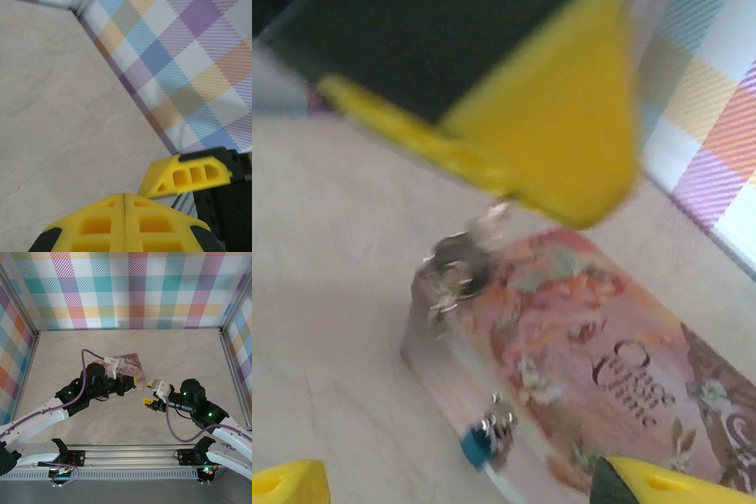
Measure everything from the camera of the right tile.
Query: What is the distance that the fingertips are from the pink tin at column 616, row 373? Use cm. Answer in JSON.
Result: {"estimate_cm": 27.7}
